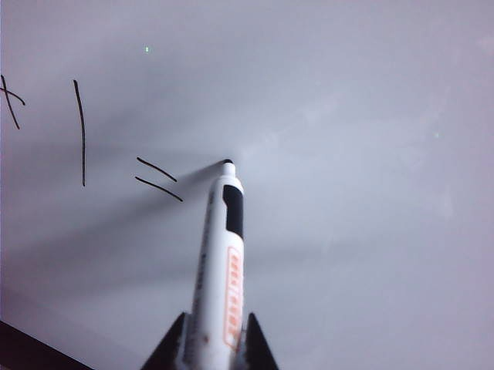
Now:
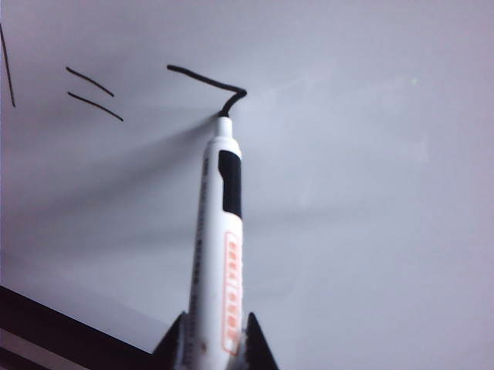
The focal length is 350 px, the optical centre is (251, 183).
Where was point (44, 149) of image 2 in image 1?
[106, 221]
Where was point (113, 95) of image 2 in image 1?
[176, 181]
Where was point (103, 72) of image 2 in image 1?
[169, 163]
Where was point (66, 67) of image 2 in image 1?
[138, 158]
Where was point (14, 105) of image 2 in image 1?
[85, 185]
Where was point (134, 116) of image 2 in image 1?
[193, 198]
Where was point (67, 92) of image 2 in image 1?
[135, 177]
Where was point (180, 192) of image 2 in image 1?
hidden
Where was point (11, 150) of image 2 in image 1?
[76, 221]
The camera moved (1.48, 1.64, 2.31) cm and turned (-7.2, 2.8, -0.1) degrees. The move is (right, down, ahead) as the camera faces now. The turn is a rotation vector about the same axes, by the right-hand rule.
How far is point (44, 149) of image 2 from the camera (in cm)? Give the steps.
Match in image 1: (106, 221)
Lens distortion: small
With the camera's turn undone = (106, 221) rotated by (7.2, -2.8, 0.1) degrees = (86, 177)
Parallax in x = 86 - 44 = 42 px
Pixels from centre = 86 - 251 = -165 px
Depth = (focal length · move right - pixels from centre · move ahead) / parallax = (350 · 1.48 - (-165) · 2.31) / 42 = (518 - (-381.15)) / 42 = 899.15 / 42 = 21.4 cm
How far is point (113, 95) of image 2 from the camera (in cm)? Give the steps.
Match in image 1: (176, 181)
Lens distortion: small
With the camera's turn undone = (176, 181) rotated by (7.2, -2.8, 0.1) degrees = (157, 136)
Parallax in x = 157 - 113 = 44 px
Pixels from centre = 157 - 251 = -94 px
Depth = (focal length · move right - pixels from centre · move ahead) / parallax = (350 · 1.48 - (-94) · 2.31) / 44 = (518 - (-217.14)) / 44 = 735.14 / 44 = 16.7 cm
